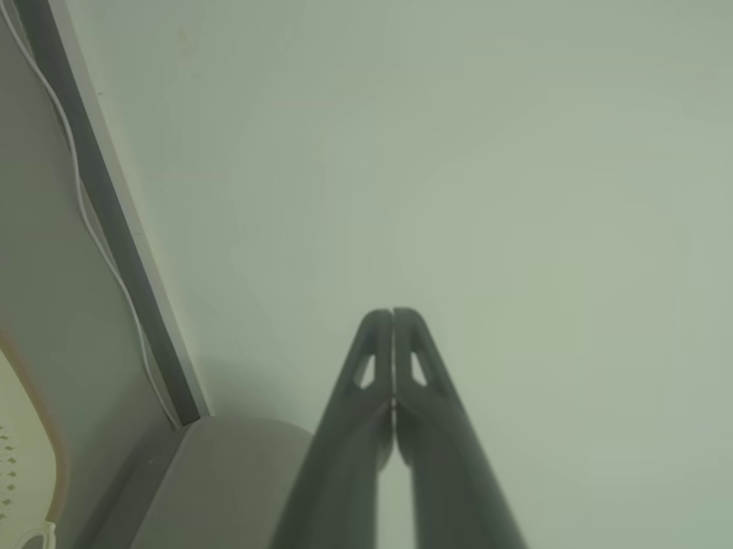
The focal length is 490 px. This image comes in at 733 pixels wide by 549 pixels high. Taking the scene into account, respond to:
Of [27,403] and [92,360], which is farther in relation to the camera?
[92,360]

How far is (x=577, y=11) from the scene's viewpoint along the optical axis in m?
0.59

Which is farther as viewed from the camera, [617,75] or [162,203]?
[162,203]

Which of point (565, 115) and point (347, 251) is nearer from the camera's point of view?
point (565, 115)

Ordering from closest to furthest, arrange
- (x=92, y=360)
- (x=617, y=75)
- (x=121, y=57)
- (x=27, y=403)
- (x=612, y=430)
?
(x=27, y=403), (x=617, y=75), (x=121, y=57), (x=92, y=360), (x=612, y=430)

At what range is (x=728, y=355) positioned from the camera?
2.564 feet

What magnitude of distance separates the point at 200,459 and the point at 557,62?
0.78 meters

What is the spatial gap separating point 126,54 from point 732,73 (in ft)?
2.68

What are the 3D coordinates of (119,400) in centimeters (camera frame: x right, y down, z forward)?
(-41.2, 21.3, 83.7)

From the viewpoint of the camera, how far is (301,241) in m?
0.80

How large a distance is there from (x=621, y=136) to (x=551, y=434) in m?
0.58

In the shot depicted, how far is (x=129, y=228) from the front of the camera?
2.689 feet

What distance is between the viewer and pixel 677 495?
951 mm

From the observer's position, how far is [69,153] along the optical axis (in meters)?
0.75

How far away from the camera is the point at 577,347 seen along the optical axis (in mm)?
820

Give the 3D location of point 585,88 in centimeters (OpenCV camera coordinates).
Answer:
(29.3, -24.8, 62.6)

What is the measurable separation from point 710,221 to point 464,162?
38.1 centimetres

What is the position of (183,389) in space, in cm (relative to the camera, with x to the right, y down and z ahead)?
(-35.8, 22.9, 98.5)

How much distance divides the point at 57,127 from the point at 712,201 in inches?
37.96

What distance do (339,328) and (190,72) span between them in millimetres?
461

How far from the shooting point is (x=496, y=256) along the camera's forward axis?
0.76 metres

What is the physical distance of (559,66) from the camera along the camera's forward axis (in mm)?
619

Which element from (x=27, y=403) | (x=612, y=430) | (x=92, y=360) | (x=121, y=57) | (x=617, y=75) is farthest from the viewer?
(x=612, y=430)
